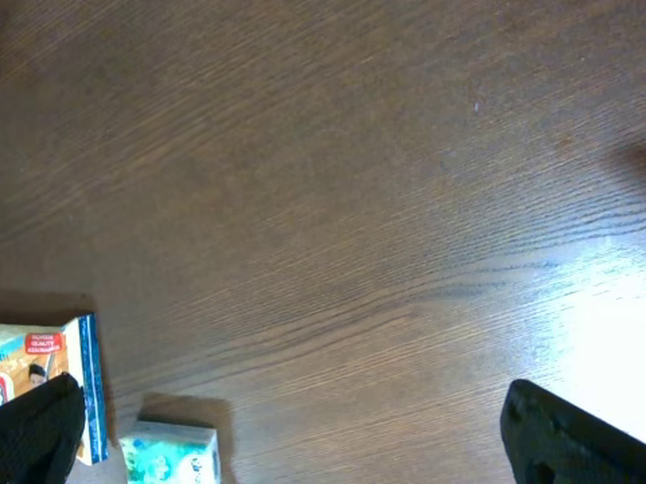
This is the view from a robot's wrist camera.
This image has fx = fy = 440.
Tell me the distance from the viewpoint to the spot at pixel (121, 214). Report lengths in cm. 31.4
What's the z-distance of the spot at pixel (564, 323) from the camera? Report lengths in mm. 304
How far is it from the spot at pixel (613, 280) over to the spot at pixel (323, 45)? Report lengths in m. 0.238
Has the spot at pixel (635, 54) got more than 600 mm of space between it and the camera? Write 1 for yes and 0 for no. 0
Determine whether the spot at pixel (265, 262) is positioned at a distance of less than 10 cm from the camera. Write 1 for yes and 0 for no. 0
